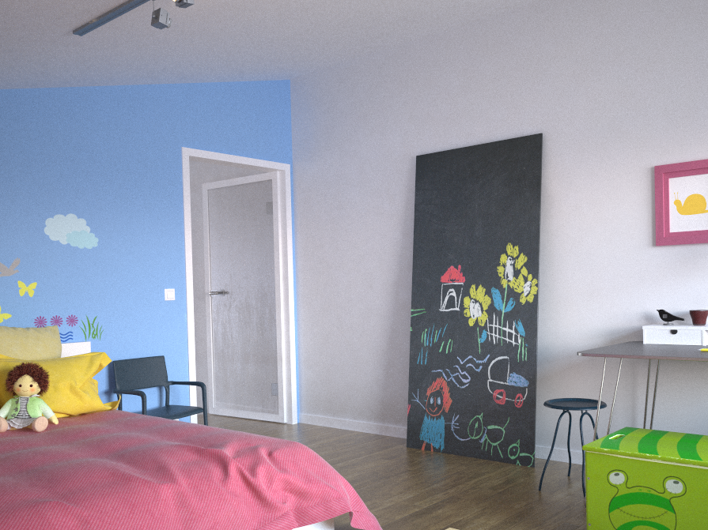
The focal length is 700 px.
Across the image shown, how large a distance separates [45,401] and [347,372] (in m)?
2.43

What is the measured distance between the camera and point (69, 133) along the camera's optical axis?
4422 mm

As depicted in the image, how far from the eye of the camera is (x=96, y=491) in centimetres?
231

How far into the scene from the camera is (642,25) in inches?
155

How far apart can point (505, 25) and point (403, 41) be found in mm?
765

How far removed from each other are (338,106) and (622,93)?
222 centimetres

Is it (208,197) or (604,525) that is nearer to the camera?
(604,525)

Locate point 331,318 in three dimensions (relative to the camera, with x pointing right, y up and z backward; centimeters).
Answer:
(-18, -43, -552)

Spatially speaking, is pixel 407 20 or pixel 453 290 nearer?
pixel 407 20

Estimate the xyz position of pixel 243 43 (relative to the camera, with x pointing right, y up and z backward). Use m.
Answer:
(-0.63, 1.25, -4.07)

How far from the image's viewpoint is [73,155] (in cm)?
443

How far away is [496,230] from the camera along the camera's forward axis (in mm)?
4435

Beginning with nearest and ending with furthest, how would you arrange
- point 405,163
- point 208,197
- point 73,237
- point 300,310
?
point 73,237 → point 405,163 → point 300,310 → point 208,197

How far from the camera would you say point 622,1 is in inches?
158

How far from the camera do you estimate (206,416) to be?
455 cm

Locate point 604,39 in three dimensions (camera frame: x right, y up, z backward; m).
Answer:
(1.45, 1.30, -4.08)

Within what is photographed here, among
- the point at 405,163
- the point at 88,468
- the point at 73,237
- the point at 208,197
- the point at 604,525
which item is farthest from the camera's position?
the point at 208,197

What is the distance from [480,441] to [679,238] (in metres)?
1.68

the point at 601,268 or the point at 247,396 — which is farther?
the point at 247,396

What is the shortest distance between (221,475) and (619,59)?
315 cm

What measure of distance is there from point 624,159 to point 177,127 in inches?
117

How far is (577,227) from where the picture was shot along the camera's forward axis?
164 inches

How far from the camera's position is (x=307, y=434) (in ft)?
17.2
